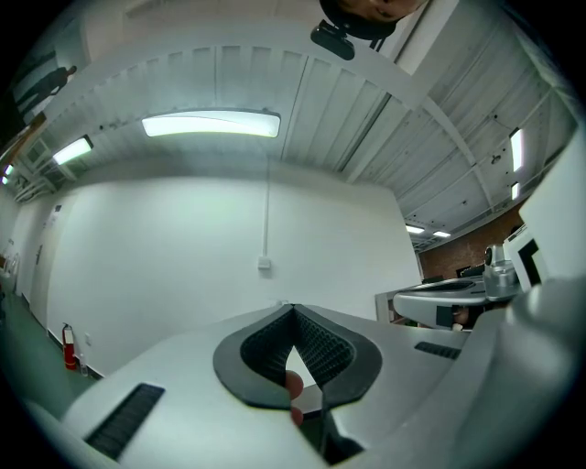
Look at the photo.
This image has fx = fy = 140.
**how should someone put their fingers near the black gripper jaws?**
carefully, so they don't get pinched

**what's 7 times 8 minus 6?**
50

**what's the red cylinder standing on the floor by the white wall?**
it looks like a fire extinguisher.

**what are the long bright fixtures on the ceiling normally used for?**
lighting up the room

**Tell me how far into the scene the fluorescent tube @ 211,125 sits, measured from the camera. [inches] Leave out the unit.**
31.4

